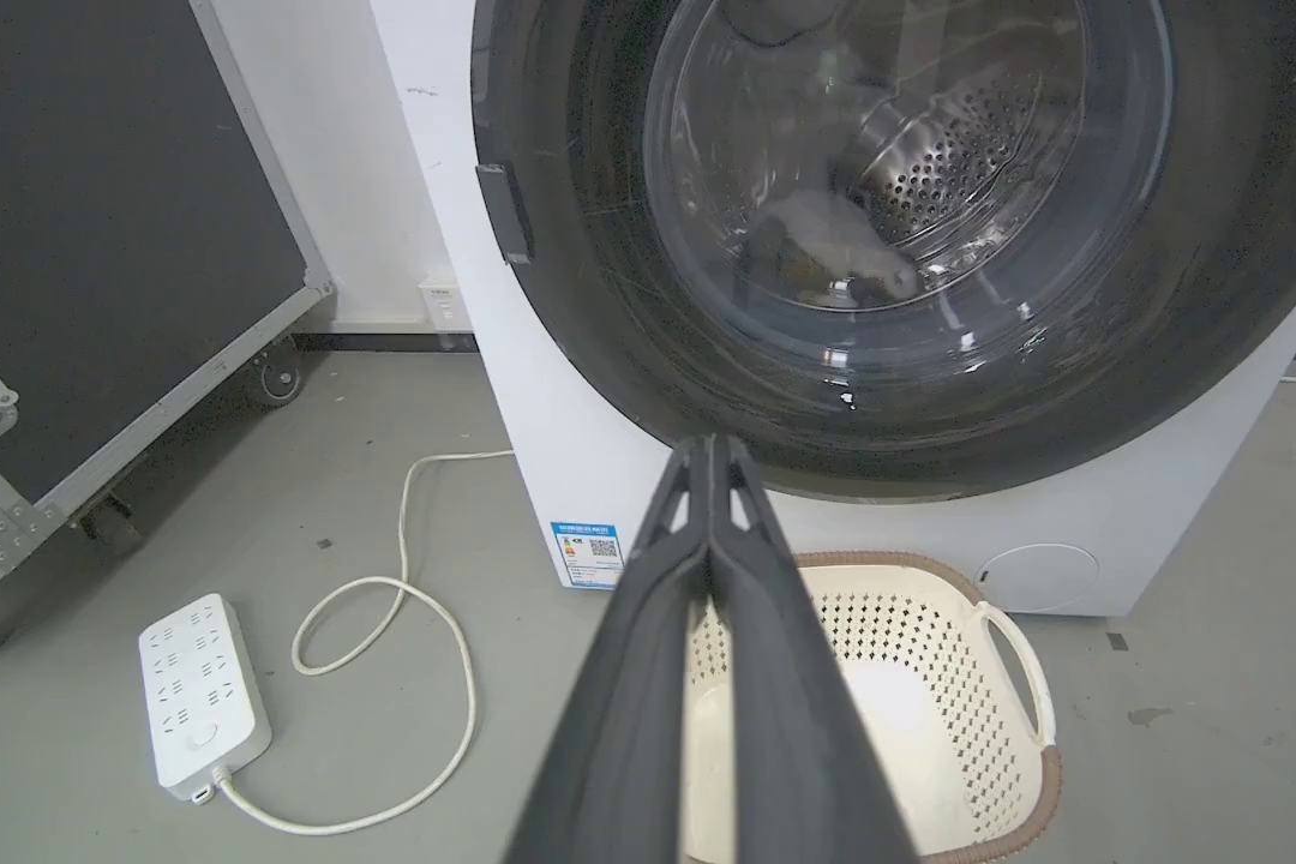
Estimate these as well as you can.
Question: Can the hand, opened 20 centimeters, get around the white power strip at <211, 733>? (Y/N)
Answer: Y

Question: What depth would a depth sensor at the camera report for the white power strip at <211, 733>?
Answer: 56.5 centimeters

